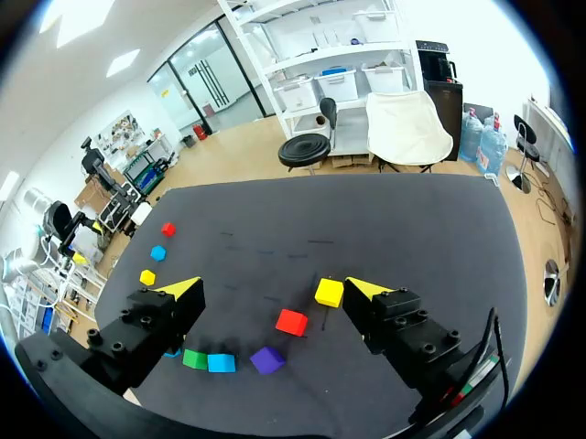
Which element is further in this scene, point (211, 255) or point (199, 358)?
point (211, 255)

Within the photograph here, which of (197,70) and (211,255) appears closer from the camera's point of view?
(211,255)

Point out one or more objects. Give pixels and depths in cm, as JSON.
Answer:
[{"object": "yellow cube", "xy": [330, 293], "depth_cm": 22.9}]

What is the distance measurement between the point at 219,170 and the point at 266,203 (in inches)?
92.21

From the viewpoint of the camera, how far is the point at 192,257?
424 mm

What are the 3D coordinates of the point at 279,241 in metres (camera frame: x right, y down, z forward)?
(0.000, 0.055, 0.361)

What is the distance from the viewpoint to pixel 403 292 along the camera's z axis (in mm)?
70

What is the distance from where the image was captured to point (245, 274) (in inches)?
13.26

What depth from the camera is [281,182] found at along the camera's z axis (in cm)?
48.4

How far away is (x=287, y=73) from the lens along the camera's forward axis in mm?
1510

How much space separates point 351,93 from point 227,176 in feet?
5.693

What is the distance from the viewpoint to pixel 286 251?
34.0cm

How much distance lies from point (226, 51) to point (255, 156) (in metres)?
2.414

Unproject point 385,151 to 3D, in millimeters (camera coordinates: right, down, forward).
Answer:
(607, -353, 959)

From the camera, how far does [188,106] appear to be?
150.22 inches

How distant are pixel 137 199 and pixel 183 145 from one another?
2.204m

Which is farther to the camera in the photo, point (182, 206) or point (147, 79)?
point (147, 79)

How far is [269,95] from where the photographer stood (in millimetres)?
1341
